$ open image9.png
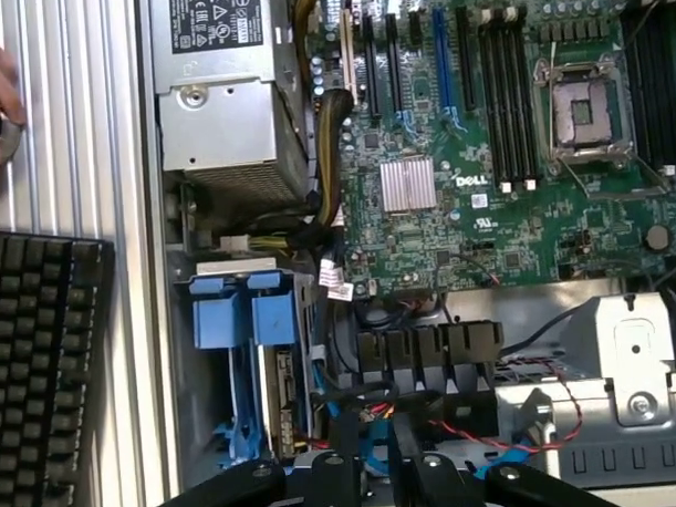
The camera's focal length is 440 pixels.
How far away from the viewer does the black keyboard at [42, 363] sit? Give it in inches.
14.2 in

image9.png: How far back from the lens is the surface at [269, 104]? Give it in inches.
9.1 in

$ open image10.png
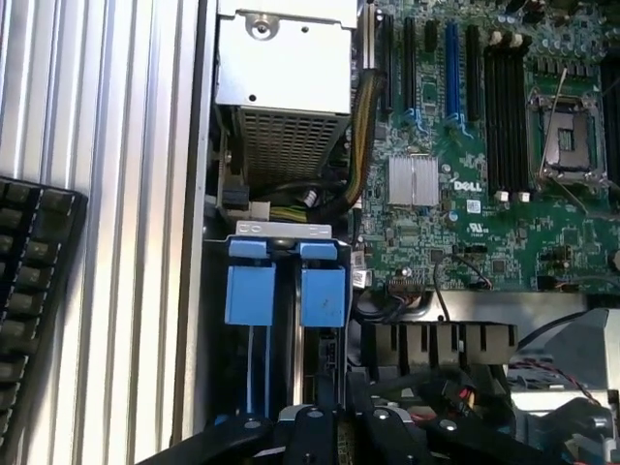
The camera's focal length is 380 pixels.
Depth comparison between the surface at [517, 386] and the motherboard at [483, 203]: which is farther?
the motherboard at [483, 203]

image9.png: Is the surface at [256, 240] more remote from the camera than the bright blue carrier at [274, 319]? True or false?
true

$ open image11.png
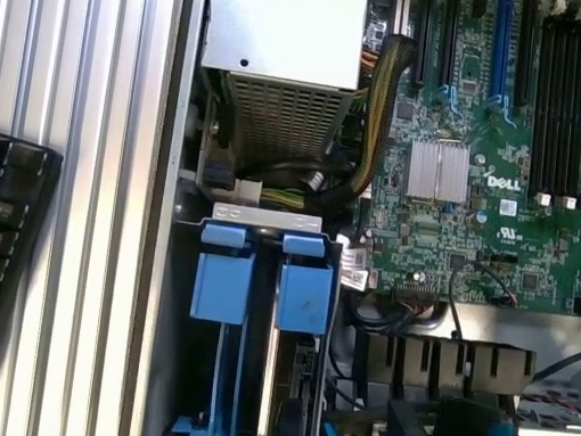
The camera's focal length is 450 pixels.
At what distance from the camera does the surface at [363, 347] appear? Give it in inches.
9.6 in

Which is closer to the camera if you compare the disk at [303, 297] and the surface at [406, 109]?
the disk at [303, 297]

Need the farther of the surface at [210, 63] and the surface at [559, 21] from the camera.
the surface at [559, 21]

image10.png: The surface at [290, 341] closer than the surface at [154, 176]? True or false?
true

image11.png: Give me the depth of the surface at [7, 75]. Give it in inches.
13.3 in

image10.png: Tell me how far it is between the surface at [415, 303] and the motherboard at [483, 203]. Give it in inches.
4.2 in

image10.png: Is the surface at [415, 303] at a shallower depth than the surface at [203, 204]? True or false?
false

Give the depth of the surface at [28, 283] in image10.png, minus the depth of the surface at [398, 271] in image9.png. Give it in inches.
-3.7 in

